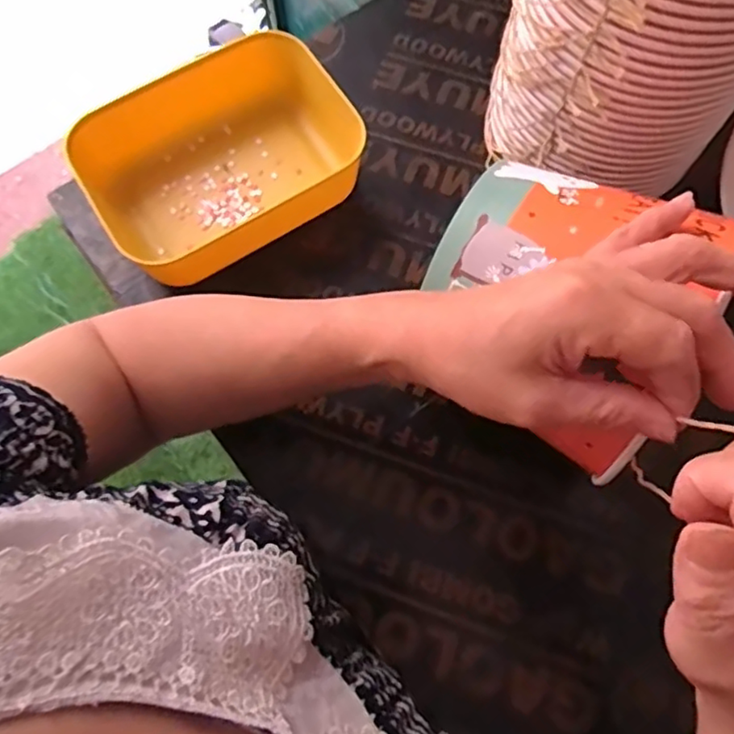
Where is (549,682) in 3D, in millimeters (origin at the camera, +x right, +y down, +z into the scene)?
(109, 189, 363)

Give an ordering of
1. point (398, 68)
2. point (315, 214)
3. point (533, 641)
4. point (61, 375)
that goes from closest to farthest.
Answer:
point (61, 375)
point (533, 641)
point (315, 214)
point (398, 68)

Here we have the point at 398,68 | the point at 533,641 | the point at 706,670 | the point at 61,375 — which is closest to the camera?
the point at 706,670

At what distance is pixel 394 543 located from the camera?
1.282 feet

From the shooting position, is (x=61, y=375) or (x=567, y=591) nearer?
(x=61, y=375)

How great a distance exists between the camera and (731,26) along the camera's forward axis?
0.341m

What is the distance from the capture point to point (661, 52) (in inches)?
13.38

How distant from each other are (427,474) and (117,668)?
0.760ft

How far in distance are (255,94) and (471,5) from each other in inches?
8.55

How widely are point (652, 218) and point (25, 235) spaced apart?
1.516 meters

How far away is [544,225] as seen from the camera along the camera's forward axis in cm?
31.1

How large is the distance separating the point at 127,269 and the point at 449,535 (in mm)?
308

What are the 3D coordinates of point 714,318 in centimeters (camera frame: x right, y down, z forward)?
(13.5, -1.9, 23.7)

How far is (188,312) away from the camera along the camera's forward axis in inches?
13.50

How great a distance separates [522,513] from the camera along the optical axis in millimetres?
400

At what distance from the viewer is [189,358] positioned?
0.332m

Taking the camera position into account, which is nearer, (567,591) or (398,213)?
(567,591)

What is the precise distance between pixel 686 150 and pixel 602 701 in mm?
379

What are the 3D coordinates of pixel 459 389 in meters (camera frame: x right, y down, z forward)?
(0.039, 0.009, 0.258)

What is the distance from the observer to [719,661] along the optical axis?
0.634 feet

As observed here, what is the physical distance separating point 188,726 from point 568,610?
25.4 cm

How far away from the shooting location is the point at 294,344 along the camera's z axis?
30.1 centimetres
